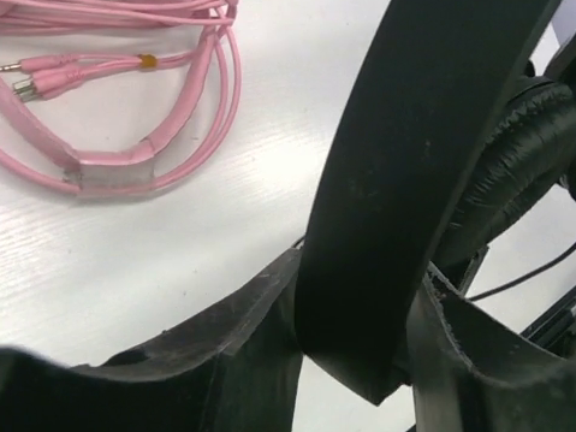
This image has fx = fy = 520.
(1) What's the z-distance of the spot at (288, 191) from the camera (millimetres)? Roughly is fine. Format: JSON
Solution: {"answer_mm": 451}
(2) Estimate, in the real 3D scene, the distance from the spot at (370, 112) to the spot at (456, 25). Give it in millimetres. Roughly is fine. Format: JSON
Solution: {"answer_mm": 22}
(3) From the camera's viewpoint, is the spot at (364, 384) closer in than the spot at (94, 214)? Format: JSON
Solution: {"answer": true}
(4) Would you say the spot at (370, 112) lies more than 160 mm from where the camera is? Format: JSON
Solution: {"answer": false}
(5) Is distance camera to the spot at (456, 25) smaller than 180 mm? Format: JSON
Solution: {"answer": true}
